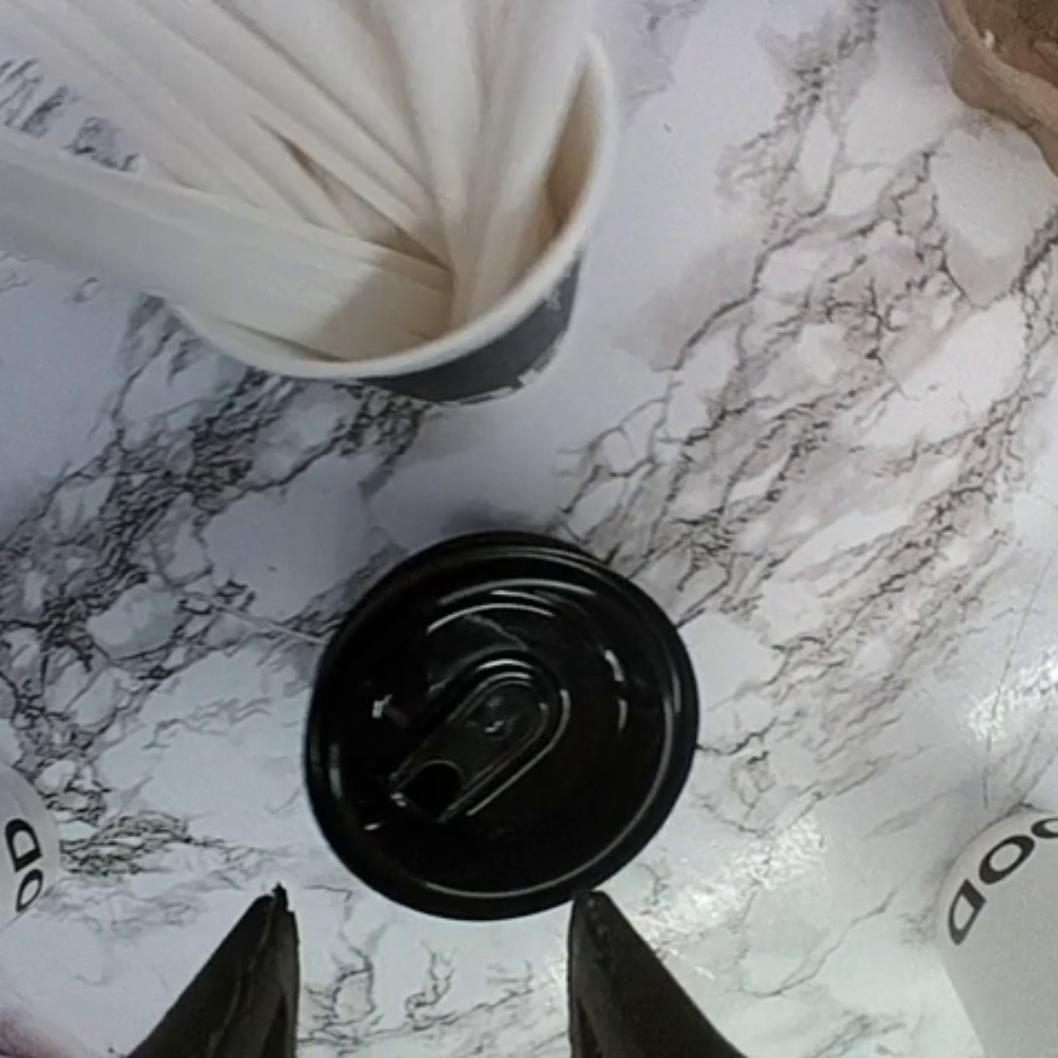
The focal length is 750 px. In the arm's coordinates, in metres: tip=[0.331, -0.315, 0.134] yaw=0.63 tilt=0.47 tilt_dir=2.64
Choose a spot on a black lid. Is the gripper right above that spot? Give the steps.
Black lid: at (502, 726)
Going straight down, the gripper lands at: (506, 755)
Offset right in the picture ≈ -0.001 m
Offset up in the picture ≈ 0.007 m
Picture right, in the arm's axes = (cos(yaw), sin(yaw)) = (cos(0.63), sin(0.63)) = (0.808, 0.589)
Picture up, in the arm's axes = (-sin(yaw), cos(yaw)) = (-0.589, 0.808)
Move = offset right × picture right + offset up × picture up = -0.001 × (0.808, 0.589) + 0.007 × (-0.589, 0.808) = (-0.005, 0.005) m
Goal = tip + move = (0.331, -0.315) + (-0.005, 0.005) = (0.326, -0.310) m
Distance to move = √((-0.005)² + 0.005²) = 0.007 m
Lined up (within 0.02 m)? 0.007 < 0.02, so yes
